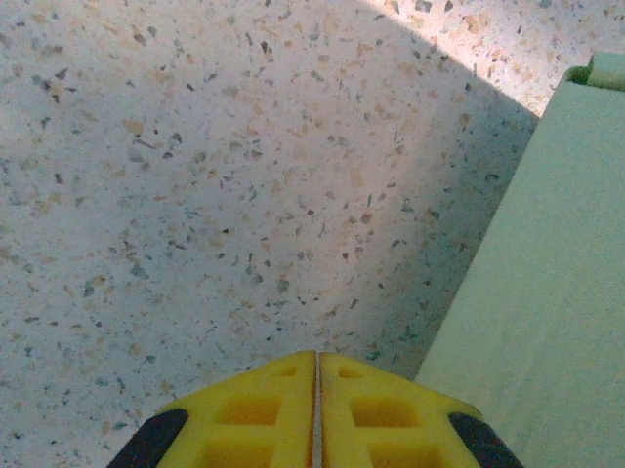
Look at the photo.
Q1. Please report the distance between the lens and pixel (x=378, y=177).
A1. About 4.1in.

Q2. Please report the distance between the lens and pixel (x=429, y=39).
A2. About 4.0in.

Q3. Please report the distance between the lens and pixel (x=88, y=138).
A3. About 3.4in.

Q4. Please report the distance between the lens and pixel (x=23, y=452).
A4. About 3.6in.

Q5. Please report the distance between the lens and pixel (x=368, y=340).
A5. About 4.3in.

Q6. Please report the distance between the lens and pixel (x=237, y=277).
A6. About 3.9in.

